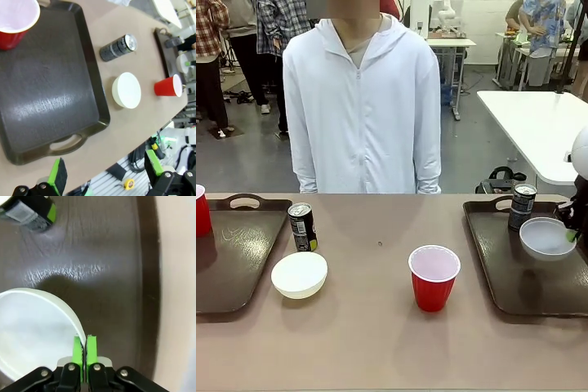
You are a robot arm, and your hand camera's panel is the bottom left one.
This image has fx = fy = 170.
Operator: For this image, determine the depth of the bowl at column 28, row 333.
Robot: 17.1 cm
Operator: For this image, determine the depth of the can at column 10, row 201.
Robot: 9.9 cm
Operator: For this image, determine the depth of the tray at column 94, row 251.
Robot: 22.0 cm
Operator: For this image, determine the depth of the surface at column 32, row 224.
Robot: 16.6 cm
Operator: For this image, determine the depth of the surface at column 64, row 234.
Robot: 21.4 cm
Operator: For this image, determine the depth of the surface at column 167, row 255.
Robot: 22.5 cm
